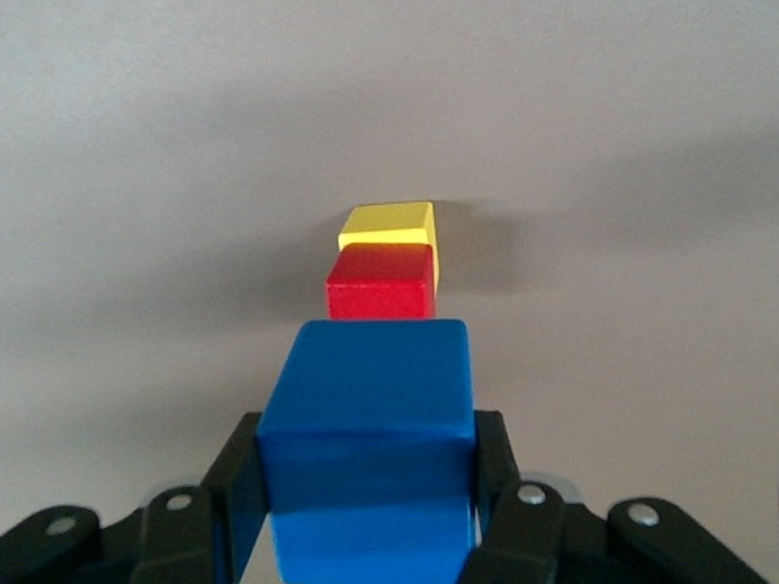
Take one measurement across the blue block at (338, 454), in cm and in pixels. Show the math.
Physical size ≈ 4.7 cm
Edge pixels: (260, 454), (472, 454)
Size in the image = 472 - 260 = 212 px
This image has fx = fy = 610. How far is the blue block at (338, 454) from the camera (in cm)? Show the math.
Depth = focal length × physical size / size in the image = 610 × 4.7 / 212 = 13.5 cm
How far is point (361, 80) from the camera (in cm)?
35.4
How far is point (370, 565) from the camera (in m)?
0.142
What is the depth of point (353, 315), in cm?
29.7
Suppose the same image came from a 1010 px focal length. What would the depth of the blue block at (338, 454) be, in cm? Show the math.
Depth = focal length × physical size / size in the image = 1010 × 4.7 / 212 = 22.4 cm
